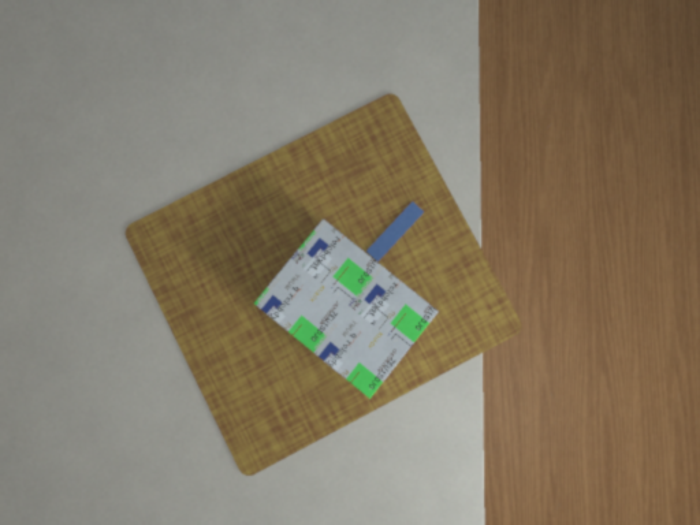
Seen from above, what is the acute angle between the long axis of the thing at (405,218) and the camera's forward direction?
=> 43 degrees
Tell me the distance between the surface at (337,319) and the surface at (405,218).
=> 0.155 m
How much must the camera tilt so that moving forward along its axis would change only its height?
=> 4 degrees
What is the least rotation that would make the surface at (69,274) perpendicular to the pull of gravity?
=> 0 degrees
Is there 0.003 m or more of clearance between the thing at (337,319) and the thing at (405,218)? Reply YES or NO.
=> YES
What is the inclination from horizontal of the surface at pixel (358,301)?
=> 0 degrees
